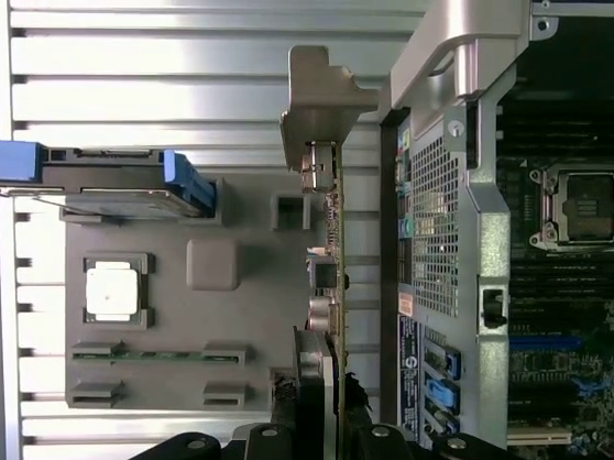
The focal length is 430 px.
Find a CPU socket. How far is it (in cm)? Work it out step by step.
Pixel: (588, 200)
Opposite edges: (587, 164), (587, 251)
Apparent size = 251 − 164 = 87 px
True size ≈ 7.5 cm
Depth = focal length × true size / apparent size = 430 × 7.5 / 87 = 37.1 cm
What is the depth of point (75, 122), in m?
0.379
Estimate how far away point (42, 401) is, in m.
0.386
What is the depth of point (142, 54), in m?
0.377
